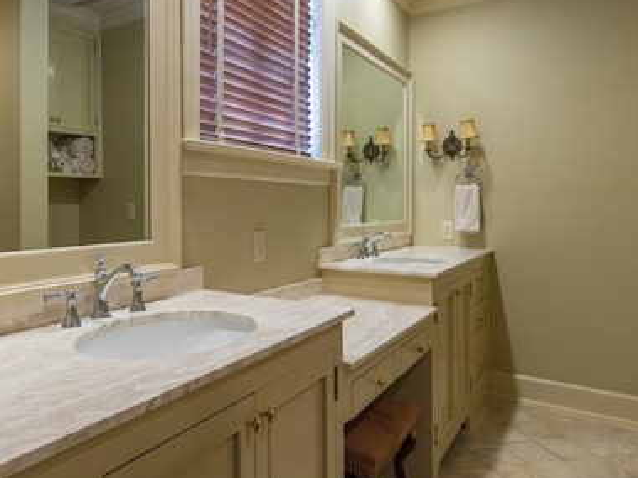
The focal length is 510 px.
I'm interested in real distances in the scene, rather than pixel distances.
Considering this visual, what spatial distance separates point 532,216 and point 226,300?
2483mm

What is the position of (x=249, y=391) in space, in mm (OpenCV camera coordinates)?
(-145, 308, 1040)

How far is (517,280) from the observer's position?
3472 millimetres

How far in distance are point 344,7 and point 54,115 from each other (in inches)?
71.6

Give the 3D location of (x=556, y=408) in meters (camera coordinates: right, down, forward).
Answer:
(1.40, 1.01, 3.40)

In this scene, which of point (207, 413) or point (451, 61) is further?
point (451, 61)

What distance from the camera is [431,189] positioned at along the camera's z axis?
12.1 feet

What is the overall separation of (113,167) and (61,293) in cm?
44

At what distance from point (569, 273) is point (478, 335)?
2.34 ft

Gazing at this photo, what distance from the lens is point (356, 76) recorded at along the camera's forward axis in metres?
2.86

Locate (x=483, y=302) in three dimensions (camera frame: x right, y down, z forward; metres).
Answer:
(0.97, 0.37, 3.30)

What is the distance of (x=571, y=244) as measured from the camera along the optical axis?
334 centimetres

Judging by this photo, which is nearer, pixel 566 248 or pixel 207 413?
pixel 207 413

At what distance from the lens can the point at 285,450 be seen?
1190 millimetres

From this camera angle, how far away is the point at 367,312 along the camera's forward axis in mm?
2198

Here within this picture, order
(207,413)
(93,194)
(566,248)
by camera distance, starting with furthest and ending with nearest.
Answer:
(566,248)
(93,194)
(207,413)

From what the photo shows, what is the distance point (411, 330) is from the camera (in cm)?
200

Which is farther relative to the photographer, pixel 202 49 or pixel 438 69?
pixel 438 69

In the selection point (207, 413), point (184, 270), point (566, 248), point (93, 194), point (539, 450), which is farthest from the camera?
point (566, 248)

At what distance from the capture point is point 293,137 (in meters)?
2.30

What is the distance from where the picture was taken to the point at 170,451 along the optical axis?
0.83 metres

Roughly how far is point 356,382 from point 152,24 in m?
1.28

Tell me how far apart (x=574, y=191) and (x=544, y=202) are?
0.17 metres
